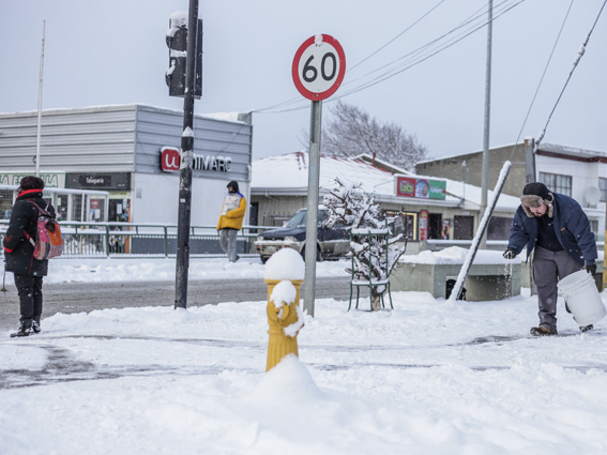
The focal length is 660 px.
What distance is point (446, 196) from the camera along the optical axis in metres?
35.8

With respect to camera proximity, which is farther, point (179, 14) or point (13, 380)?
point (179, 14)

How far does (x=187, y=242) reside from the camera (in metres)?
7.77

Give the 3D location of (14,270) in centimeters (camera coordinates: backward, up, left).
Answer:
(-674, -43, 292)

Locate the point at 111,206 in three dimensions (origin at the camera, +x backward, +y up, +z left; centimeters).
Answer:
(-2405, 77, 691)

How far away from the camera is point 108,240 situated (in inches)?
677

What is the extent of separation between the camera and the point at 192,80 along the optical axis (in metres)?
7.73

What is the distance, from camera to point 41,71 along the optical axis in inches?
1008

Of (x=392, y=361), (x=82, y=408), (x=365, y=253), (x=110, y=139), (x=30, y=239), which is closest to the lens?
(x=82, y=408)

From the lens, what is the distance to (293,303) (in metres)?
3.74

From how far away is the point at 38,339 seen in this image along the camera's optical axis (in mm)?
6321

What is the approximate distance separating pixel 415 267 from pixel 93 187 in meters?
17.2

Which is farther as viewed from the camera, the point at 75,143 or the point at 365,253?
the point at 75,143

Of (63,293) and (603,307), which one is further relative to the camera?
(63,293)

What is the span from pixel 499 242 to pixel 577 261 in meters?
11.2

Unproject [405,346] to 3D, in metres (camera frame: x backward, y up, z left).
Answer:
(-6.29, -1.13, -0.97)

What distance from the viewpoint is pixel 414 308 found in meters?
8.63

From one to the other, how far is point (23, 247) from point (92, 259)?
10296mm

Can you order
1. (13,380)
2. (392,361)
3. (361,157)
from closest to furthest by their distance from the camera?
(13,380) → (392,361) → (361,157)

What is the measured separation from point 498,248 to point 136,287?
1265cm

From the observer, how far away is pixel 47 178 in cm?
2550

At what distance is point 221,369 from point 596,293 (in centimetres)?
417

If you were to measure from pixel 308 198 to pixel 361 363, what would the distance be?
8.41 feet
